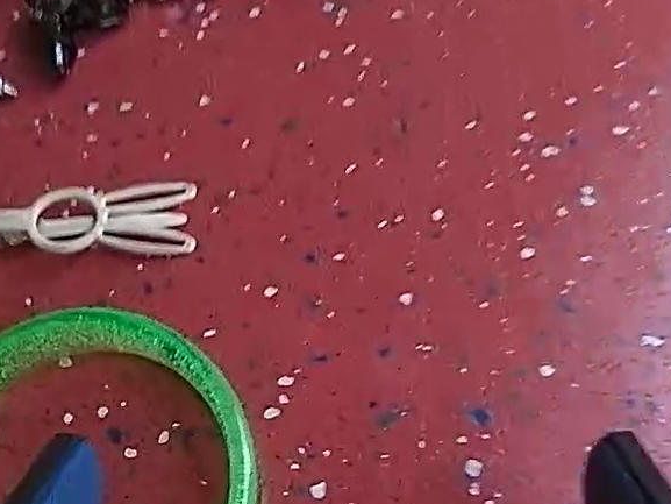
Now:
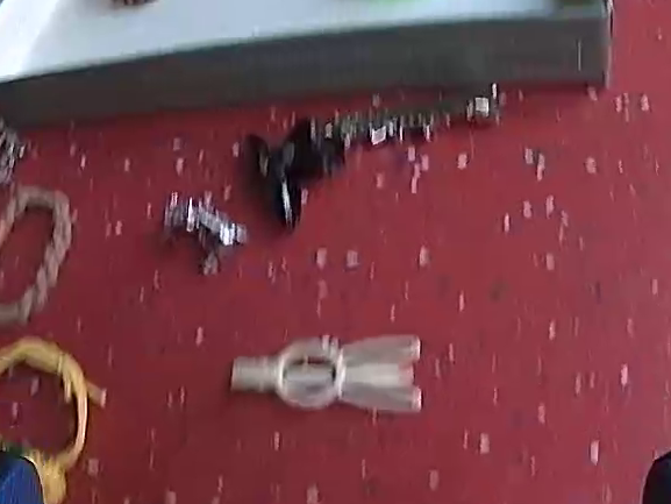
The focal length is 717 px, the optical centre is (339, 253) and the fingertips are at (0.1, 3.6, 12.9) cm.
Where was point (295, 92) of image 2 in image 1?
out of view
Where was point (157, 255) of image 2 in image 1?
out of view
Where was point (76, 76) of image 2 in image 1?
out of view
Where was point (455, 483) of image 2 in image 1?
[236, 338]
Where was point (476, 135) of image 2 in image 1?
out of view
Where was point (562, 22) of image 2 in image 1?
out of view
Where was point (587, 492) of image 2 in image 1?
[400, 345]
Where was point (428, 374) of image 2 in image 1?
[204, 214]
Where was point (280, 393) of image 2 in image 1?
[33, 241]
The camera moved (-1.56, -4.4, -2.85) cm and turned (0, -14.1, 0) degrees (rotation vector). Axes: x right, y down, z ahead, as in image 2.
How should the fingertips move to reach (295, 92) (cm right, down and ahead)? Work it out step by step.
In image 1: out of view, so can't triangulate
Depth: about 27.0 cm
Right of the camera = (x - centre x) * depth / focal length = (295 - 339) * 27.0 / 717 = -1.7 cm
Down from the camera = (y - centre y) * depth / focal length = (92 - 253) * 27.0 / 717 = -6.1 cm
From the fingertips = (right, down, depth) - fingertips = (-1.7, -6.1, 27.0) - (0.1, 3.6, 12.9) = (-1.8, -9.7, 14.1) cm
Is that point where the fingertips would close? no
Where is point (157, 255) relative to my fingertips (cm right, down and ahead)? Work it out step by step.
In image 1: out of view, so can't triangulate
Depth: about 25.3 cm
Right of the camera: about -6.6 cm
Down from the camera: about 0.1 cm
From the fingertips = (right, down, depth) - fingertips = (-6.6, 0.1, 25.3) - (0.1, 3.6, 12.9) = (-6.7, -3.5, 12.4) cm
Is that point where the fingertips would close? no
